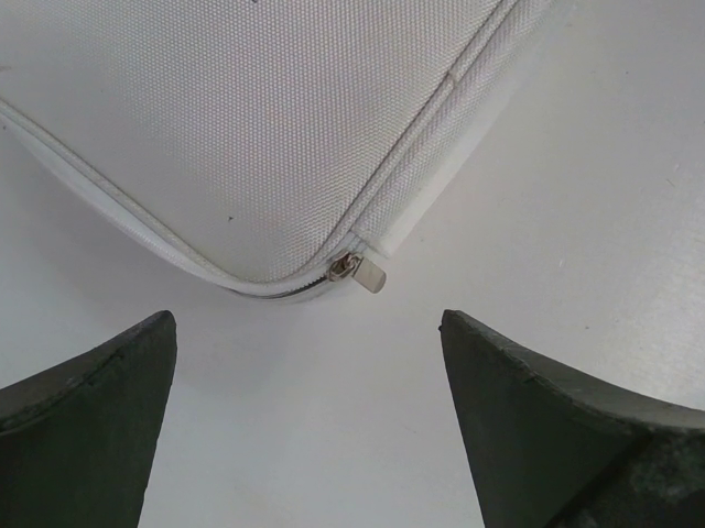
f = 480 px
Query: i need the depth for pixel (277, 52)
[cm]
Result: 18.8 centimetres
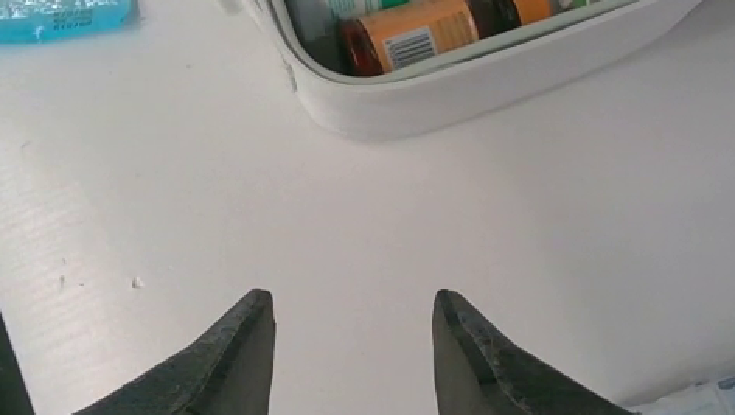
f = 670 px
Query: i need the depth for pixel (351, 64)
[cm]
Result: 30.9 centimetres
